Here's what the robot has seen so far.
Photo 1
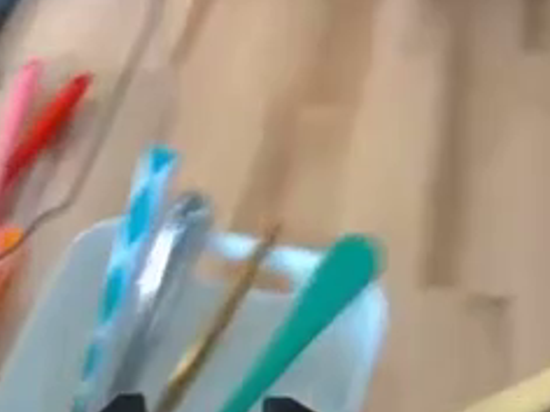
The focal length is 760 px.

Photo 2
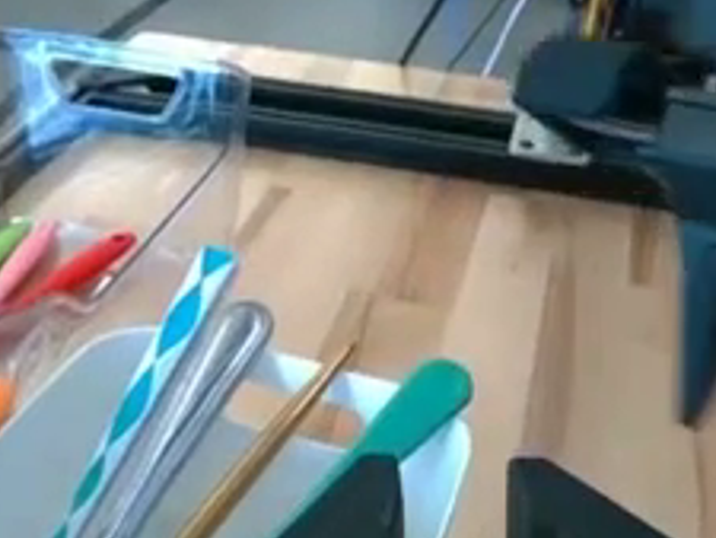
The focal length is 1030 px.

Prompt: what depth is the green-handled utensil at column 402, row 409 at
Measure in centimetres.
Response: 32.8 cm

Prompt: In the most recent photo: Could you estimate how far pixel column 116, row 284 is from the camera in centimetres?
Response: 53.5 cm

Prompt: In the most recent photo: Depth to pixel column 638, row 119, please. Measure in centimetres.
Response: 31.0 cm

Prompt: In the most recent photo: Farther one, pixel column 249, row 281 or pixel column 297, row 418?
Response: pixel column 249, row 281

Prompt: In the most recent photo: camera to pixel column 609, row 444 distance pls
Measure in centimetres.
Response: 44.4 cm

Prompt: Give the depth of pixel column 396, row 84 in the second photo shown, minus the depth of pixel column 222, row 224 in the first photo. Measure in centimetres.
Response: 35.4 cm

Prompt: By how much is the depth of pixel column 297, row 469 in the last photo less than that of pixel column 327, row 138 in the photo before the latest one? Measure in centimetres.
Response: 14.5 cm

